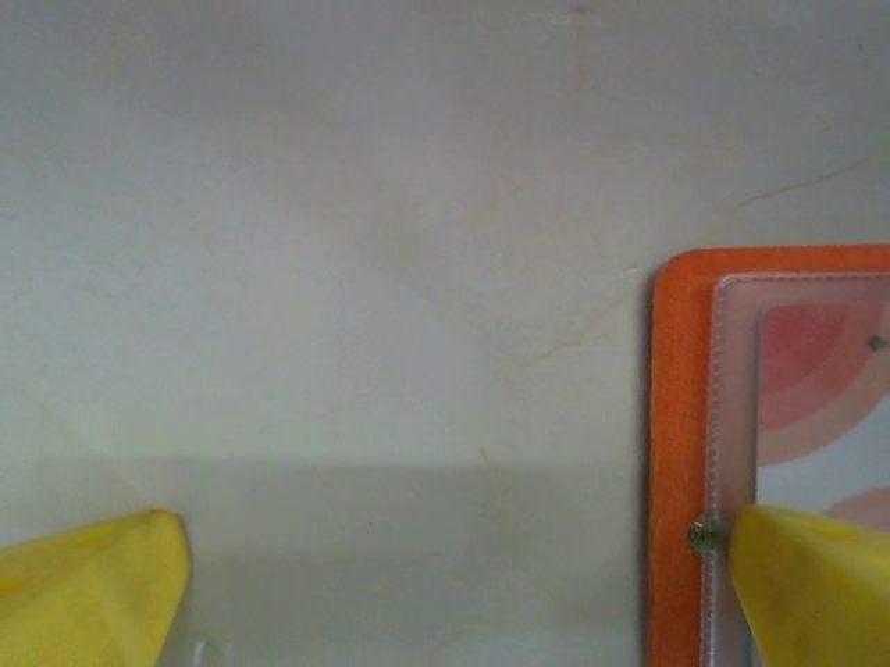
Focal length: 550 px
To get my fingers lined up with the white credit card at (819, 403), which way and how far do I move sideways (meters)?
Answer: Right by 0.069 m.
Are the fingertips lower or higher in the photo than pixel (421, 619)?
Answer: Higher.
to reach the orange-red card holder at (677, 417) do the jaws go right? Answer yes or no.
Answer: Yes.
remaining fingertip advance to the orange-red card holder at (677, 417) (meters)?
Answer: 0.014 m.
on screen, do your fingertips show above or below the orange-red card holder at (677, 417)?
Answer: Below.
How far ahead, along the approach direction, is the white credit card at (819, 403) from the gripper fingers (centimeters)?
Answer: 1.8 cm.
